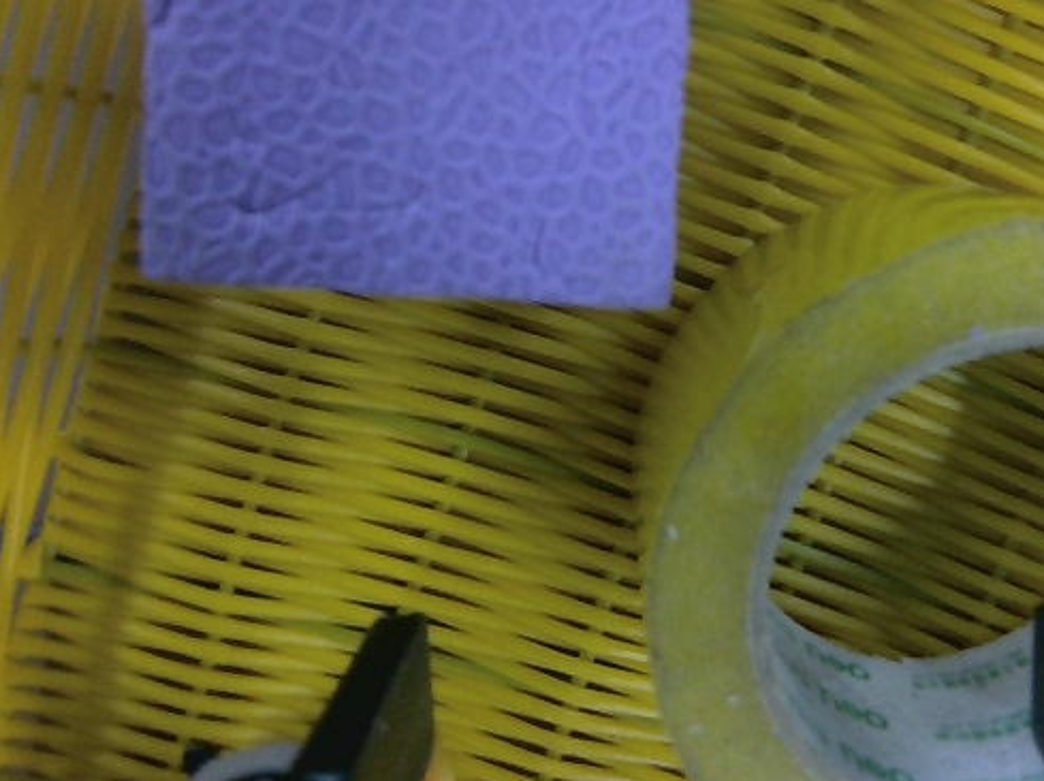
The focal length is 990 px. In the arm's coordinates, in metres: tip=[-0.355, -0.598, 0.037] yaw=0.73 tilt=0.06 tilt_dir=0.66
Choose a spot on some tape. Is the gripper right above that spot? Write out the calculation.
Tape: at (882, 293)
Going straight down, the gripper lands at: (724, 630)
Error right in the picture ≈ 0.020 m
Error up in the picture ≈ 0.057 m
Picture right, in the arm's axes = (cos(yaw), sin(yaw)) = (cos(0.73), sin(0.73)) = (0.745, 0.667)
Picture up, in the arm's axes = (-sin(yaw), cos(yaw)) = (-0.667, 0.745)
Move = error right · picture right + error up · picture up = 0.020 · (0.745, 0.667) + 0.057 · (-0.667, 0.745) = (-0.023, 0.056) m
Goal = tip + move = (-0.355, -0.598) + (-0.023, 0.056) = (-0.378, -0.542) m
Distance to move = √((-0.023)² + 0.056²) = 0.061 m
Lined up (within 0.02 m)? 0.061 ≥ 0.02, so no
